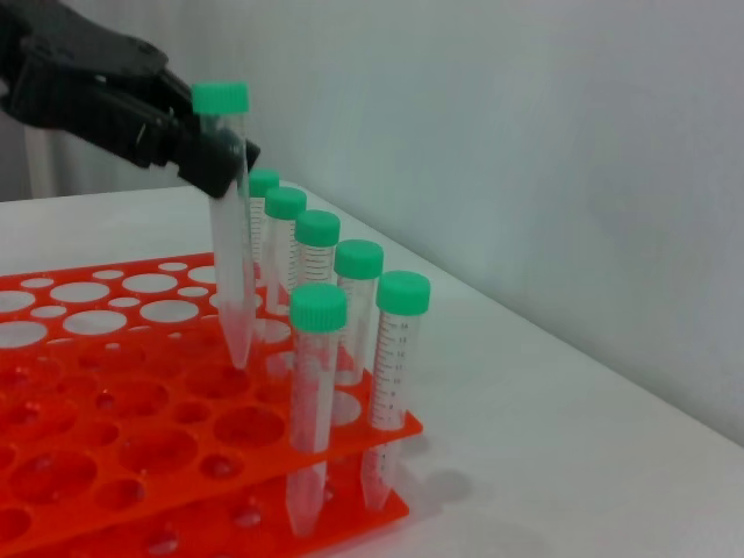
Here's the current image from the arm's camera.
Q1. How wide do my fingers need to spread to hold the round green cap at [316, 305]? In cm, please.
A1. 1.9 cm

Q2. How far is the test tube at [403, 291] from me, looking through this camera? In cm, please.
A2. 25.4 cm

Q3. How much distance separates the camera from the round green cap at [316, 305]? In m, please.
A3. 0.237 m

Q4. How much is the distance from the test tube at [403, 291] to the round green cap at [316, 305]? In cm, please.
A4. 3.5 cm

